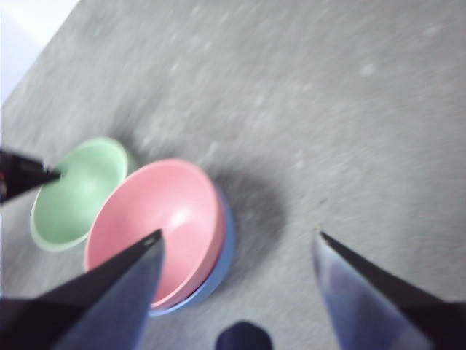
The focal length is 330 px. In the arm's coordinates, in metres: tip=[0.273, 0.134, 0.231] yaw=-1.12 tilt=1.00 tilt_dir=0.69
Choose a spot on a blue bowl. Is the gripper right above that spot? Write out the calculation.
Blue bowl: pixel (219, 266)
Going straight down, the gripper lands at: (318, 327)
Offset right in the image ≈ -0.073 m
Offset up in the image ≈ 0.044 m
Image right, in the arm's axes = (cos(yaw), sin(yaw)) = (cos(-1.12), sin(-1.12)) = (0.436, -0.900)
Image up, in the arm's axes = (-sin(yaw), cos(yaw)) = (0.900, 0.436)
Move = offset right × image right + offset up × image up = -0.073 × (0.436, -0.900) + 0.044 × (0.900, 0.436) = (0.008, 0.085) m
New position = tip + move = (0.273, 0.134) + (0.008, 0.085) = (0.281, 0.219) m
Length of the move = √(0.008² + 0.085²) = 0.085 m
Lined up (within 0.02 m)? 0.085 ≥ 0.02, so no
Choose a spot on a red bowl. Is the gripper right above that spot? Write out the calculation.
Red bowl: pixel (164, 219)
Going straight down, the gripper lands at: (318, 327)
Offset right in the image ≈ -0.158 m
Offset up in the image ≈ 0.118 m
Image right, in the arm's axes = (cos(yaw), sin(yaw)) = (cos(-1.12), sin(-1.12)) = (0.436, -0.900)
Image up, in the arm's axes = (-sin(yaw), cos(yaw)) = (0.900, 0.436)
Move = offset right × image right + offset up × image up = -0.158 × (0.436, -0.900) + 0.118 × (0.900, 0.436) = (0.037, 0.194) m
New position = tip + move = (0.273, 0.134) + (0.037, 0.194) = (0.310, 0.328) m
Length of the move = √(0.037² + 0.194²) = 0.197 m
Lined up (within 0.02 m)? 0.197 ≥ 0.02, so no
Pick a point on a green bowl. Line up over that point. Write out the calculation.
Green bowl: pixel (76, 189)
Going straight down, the gripper lands at: (318, 327)
Offset right in the image ≈ -0.311 m
Offset up in the image ≈ 0.190 m
Image right, in the arm's axes = (cos(yaw), sin(yaw)) = (cos(-1.12), sin(-1.12)) = (0.436, -0.900)
Image up, in the arm's axes = (-sin(yaw), cos(yaw)) = (0.900, 0.436)
Move = offset right × image right + offset up × image up = -0.311 × (0.436, -0.900) + 0.190 × (0.900, 0.436) = (0.035, 0.363) m
New position = tip + move = (0.273, 0.134) + (0.035, 0.363) = (0.308, 0.497) m
Length of the move = √(0.035² + 0.363²) = 0.365 m
Already lined up (within 0.02 m)? 0.365 ≥ 0.02, so no
